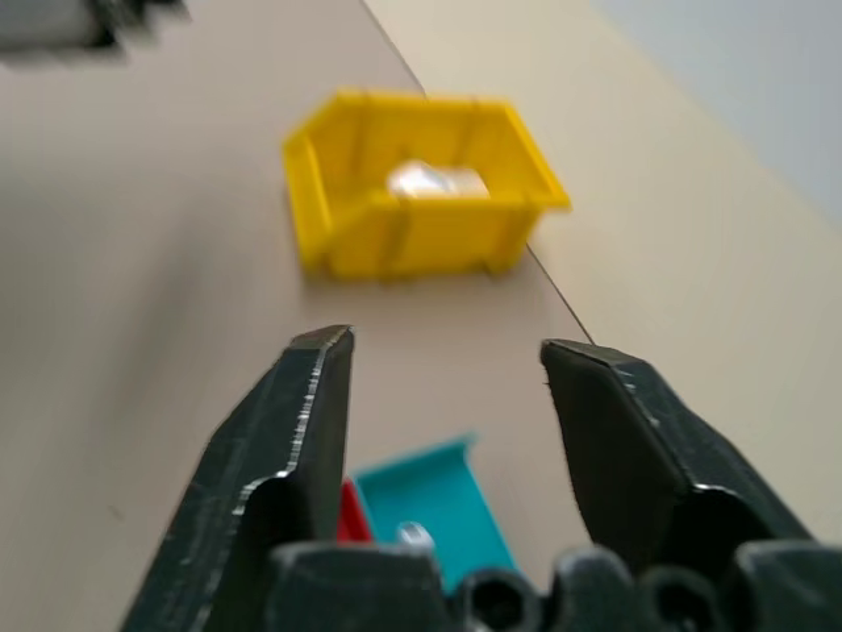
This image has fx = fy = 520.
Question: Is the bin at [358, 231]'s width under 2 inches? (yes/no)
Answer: no

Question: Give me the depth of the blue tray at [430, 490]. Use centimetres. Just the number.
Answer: 26.8

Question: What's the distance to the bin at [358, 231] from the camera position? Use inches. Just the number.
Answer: 11.9

